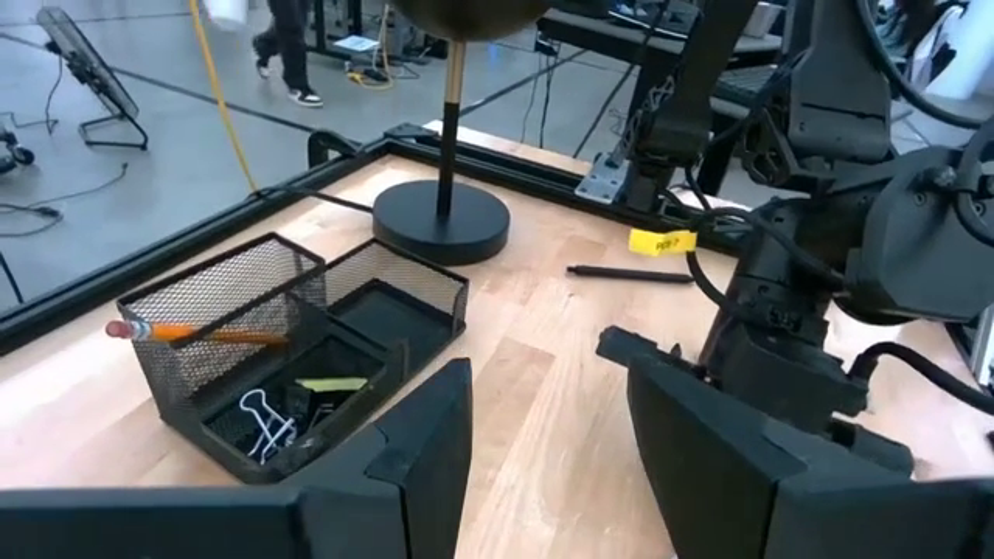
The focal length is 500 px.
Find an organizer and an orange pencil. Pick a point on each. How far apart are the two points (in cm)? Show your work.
Organizer: pixel (364, 315), depth ≈ 43.5 cm
Orange pencil: pixel (121, 328), depth ≈ 22.2 cm
Offset across the image ≈ 5.1 cm
Depth offset = 43.5 − 22.2 = 21.3 cm
Distance = √(offset across the image² + depth offset²) = √(5.1² + 21.3²) = 21.9 cm
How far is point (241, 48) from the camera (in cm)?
437.2
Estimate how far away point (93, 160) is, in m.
2.43
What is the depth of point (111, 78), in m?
2.52
